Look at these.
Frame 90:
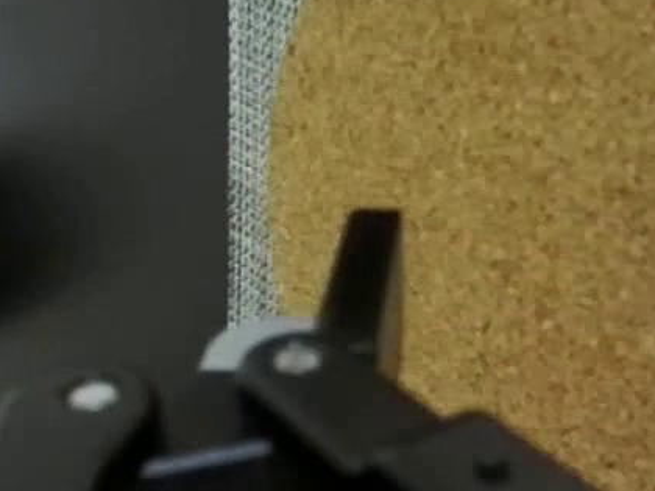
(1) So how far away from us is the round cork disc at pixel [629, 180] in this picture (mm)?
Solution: 174 mm
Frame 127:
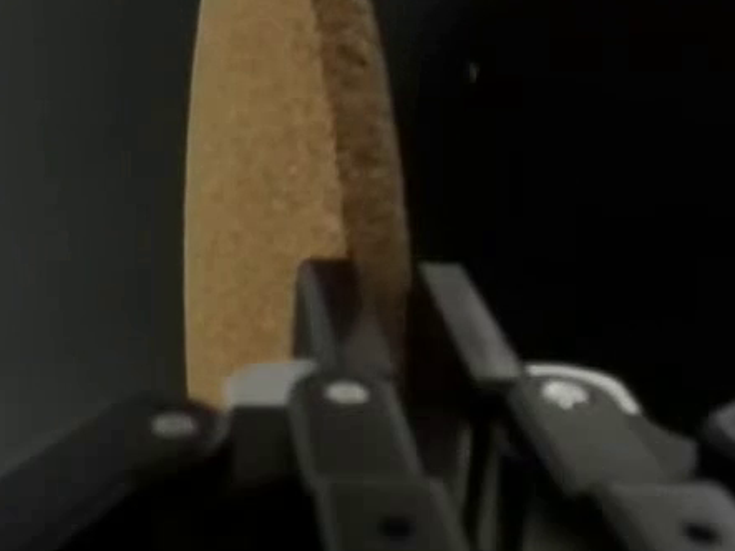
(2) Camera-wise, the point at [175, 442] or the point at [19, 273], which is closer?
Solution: the point at [175, 442]
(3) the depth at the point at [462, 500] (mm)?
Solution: 146 mm
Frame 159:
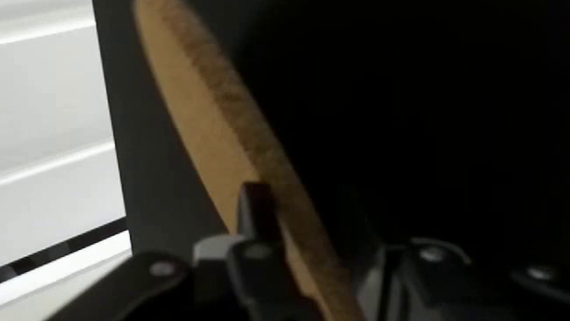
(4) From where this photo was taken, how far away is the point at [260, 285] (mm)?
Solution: 118 mm
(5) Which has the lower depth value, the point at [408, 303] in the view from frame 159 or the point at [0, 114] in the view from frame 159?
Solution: the point at [408, 303] in the view from frame 159
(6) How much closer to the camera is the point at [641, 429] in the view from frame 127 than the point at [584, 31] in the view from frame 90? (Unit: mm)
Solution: 45 mm
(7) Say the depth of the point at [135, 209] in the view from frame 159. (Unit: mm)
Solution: 452 mm
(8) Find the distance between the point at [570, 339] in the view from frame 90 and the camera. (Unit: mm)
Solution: 193 mm
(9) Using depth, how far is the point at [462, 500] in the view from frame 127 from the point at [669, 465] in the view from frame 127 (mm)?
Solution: 27 mm
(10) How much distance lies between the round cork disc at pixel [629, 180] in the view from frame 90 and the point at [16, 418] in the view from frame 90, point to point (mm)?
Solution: 100 mm
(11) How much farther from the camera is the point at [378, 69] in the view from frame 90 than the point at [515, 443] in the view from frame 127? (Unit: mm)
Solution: 88 mm
